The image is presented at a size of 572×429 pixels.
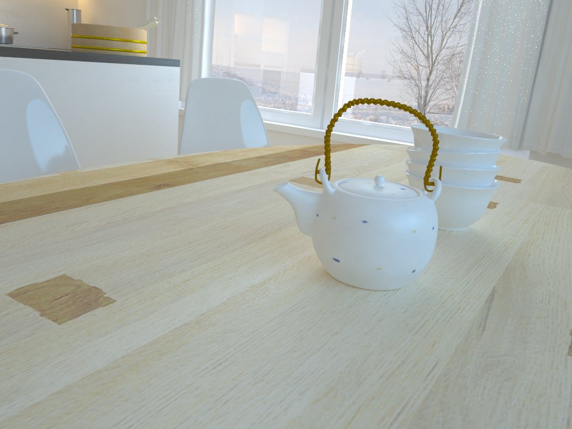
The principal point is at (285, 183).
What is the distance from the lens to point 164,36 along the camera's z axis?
4030 millimetres

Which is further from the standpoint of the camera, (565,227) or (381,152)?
(381,152)

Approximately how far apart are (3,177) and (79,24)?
1.45 metres

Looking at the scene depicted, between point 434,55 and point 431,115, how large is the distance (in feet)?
1.21

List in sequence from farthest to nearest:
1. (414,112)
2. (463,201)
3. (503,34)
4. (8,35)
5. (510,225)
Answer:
(8,35) → (503,34) → (510,225) → (463,201) → (414,112)

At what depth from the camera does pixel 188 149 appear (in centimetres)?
177

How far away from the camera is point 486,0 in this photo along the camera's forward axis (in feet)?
8.83

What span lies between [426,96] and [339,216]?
277cm

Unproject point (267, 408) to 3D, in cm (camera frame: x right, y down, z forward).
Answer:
(-1, 16, 35)

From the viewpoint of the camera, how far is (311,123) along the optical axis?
357 centimetres

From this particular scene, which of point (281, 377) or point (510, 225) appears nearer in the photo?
point (281, 377)

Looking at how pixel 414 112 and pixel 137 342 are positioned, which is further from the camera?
pixel 414 112

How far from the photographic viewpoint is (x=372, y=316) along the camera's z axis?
1.64 ft

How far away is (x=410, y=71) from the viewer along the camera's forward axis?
124 inches

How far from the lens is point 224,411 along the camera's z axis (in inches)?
13.7

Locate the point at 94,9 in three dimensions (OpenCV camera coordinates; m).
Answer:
(-1.77, -1.61, 4.57)

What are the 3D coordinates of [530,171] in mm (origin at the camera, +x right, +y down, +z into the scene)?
(700, -33, 1412)

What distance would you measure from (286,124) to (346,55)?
0.65 meters

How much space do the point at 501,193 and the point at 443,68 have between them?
212cm

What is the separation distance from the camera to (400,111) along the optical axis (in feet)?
10.6

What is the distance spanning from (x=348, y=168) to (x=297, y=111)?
96.8 inches

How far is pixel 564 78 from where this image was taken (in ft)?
8.27

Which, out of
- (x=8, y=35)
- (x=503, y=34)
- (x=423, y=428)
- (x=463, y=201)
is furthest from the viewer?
(x=8, y=35)
